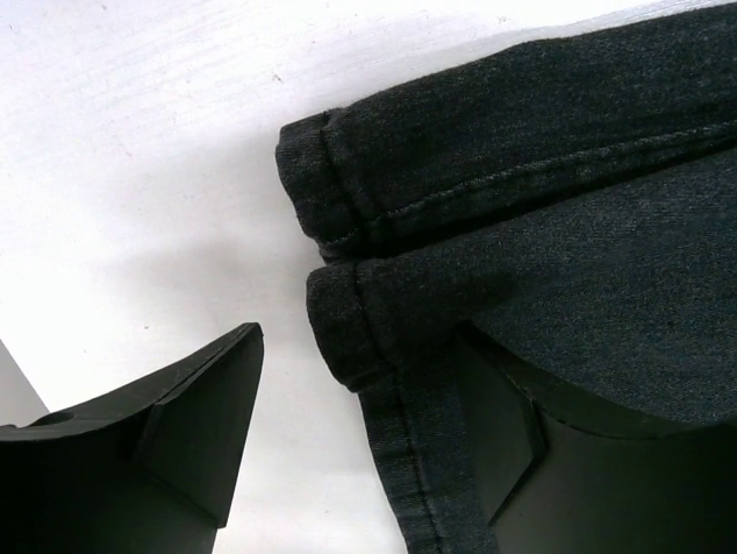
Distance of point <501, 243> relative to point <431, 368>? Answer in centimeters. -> 4.8cm
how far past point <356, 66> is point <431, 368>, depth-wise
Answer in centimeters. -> 2.3cm more distance.
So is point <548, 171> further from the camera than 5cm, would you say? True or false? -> True
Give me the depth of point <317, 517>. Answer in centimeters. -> The camera is 21.1cm from point <317, 517>.
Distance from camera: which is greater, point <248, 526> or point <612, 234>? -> The more distant is point <248, 526>.
